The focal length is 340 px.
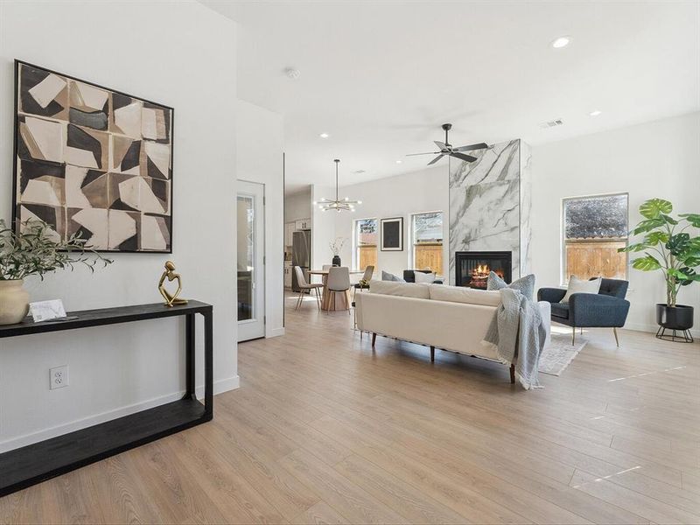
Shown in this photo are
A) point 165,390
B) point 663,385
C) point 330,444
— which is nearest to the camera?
point 330,444

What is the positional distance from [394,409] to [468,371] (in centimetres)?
121

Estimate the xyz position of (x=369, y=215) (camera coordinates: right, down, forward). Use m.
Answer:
(0.53, -1.27, 9.34)

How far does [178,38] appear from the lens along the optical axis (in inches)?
104

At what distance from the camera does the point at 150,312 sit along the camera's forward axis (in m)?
2.15

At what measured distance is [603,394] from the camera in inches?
113

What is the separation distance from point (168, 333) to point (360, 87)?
11.2ft

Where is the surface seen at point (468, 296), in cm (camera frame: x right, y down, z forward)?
(116, 33, 337)

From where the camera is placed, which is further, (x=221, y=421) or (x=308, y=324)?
(x=308, y=324)

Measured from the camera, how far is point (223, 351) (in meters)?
2.94

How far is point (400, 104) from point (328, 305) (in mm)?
4117

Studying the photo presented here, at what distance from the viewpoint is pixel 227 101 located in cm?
295

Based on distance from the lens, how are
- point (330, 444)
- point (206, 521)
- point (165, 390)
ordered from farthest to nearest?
point (165, 390) > point (330, 444) > point (206, 521)

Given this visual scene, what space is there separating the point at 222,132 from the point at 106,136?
0.88 meters

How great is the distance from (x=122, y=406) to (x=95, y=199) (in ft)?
4.61

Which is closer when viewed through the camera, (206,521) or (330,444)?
(206,521)

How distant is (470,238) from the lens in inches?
264

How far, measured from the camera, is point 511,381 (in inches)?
124

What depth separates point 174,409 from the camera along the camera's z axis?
248 centimetres

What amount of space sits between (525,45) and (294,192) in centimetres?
811

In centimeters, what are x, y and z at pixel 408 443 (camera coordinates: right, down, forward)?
(36, 111, 212)

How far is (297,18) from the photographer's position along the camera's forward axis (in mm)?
2924

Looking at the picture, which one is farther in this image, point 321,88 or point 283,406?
point 321,88
